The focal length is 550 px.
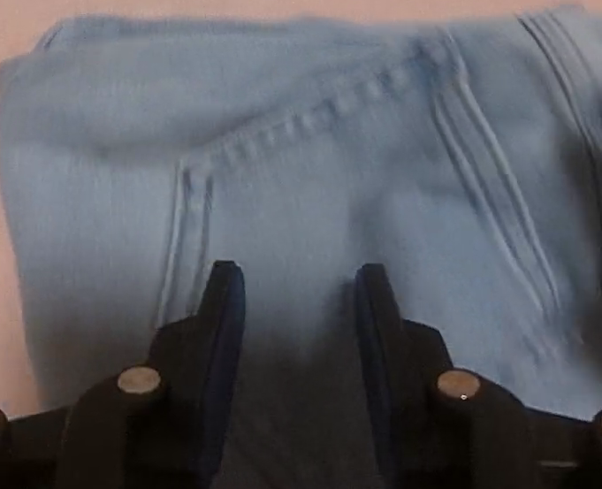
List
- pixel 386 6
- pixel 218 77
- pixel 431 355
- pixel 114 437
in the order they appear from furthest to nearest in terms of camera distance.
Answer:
1. pixel 386 6
2. pixel 218 77
3. pixel 431 355
4. pixel 114 437

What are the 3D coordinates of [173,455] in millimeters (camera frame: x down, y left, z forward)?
(31, 18, 72)

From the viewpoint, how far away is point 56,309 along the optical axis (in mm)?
128

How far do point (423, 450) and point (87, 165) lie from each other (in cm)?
11.1

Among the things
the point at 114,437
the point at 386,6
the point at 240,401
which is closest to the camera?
the point at 114,437

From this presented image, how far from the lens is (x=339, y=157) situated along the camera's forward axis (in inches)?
5.63

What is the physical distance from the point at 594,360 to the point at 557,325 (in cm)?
1.8

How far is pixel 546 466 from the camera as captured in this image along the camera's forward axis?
0.222 feet

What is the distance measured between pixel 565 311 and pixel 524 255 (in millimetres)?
22

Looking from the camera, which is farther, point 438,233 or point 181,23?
point 181,23

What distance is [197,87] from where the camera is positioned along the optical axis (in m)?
0.146

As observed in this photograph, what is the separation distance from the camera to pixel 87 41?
15.4cm

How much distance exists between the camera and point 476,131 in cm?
14.0

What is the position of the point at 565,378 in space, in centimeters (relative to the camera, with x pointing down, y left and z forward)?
(4.0, -7.3, 13.7)

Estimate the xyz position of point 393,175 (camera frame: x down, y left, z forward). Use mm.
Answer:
(-18, -25, 144)

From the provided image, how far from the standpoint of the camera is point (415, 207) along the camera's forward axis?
14.2cm

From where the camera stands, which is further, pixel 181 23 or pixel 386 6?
pixel 386 6

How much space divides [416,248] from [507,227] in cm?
2.7

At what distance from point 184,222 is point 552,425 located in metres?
0.098

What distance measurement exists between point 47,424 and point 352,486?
0.245 feet

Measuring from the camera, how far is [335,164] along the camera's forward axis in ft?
0.468

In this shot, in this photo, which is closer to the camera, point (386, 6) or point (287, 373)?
point (287, 373)

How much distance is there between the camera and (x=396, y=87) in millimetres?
145
